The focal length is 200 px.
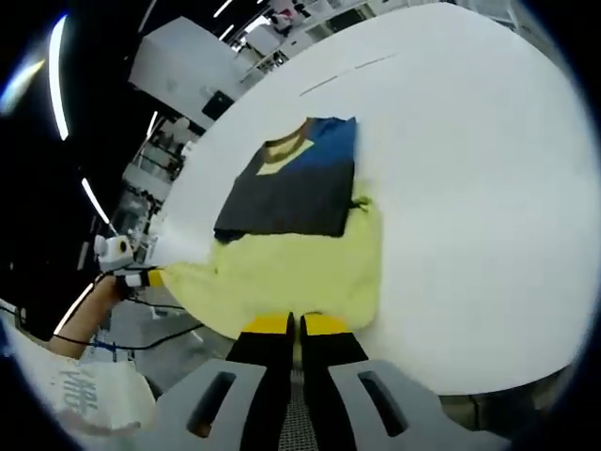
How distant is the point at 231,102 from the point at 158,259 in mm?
2432

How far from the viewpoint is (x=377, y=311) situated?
0.159 metres

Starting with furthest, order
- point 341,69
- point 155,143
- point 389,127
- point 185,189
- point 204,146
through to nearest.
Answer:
point 155,143 → point 204,146 → point 185,189 → point 341,69 → point 389,127

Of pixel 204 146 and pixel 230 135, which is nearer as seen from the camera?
pixel 230 135

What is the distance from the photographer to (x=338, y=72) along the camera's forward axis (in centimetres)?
38.6

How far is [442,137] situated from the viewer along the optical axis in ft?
0.557

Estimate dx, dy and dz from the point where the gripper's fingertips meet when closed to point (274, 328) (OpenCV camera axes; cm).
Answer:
(-2.3, -0.2, -3.4)

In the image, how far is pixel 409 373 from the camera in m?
0.112

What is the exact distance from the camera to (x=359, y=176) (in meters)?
0.236

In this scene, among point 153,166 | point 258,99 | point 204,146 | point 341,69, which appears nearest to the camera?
point 341,69

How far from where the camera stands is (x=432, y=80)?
197 mm

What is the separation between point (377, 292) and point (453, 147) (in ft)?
0.590

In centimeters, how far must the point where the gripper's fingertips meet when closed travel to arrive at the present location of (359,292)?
6.9

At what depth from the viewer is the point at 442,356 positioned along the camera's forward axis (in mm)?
101

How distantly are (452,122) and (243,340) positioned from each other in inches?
11.56

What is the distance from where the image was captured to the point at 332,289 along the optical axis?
193 mm

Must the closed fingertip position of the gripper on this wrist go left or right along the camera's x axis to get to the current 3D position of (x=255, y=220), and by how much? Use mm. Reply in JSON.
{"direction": "left", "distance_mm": 79}

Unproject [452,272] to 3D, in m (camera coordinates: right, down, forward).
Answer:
(0.131, 0.039, 0.127)

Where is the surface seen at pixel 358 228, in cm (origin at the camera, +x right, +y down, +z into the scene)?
(6.5, 0.3, 20.3)

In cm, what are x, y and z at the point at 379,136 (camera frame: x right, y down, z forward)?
(11.3, -12.2, 23.6)

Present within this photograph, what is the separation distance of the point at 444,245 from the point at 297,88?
1.889 ft

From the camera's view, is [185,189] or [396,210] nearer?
[396,210]

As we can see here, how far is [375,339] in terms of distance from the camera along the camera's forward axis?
0.488 ft

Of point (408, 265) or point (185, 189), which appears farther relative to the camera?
point (185, 189)

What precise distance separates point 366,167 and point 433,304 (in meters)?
0.176

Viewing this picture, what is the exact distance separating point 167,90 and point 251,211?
3429 millimetres

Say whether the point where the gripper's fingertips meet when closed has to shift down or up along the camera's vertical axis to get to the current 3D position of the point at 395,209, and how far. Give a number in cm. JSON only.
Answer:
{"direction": "up", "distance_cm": 7.3}
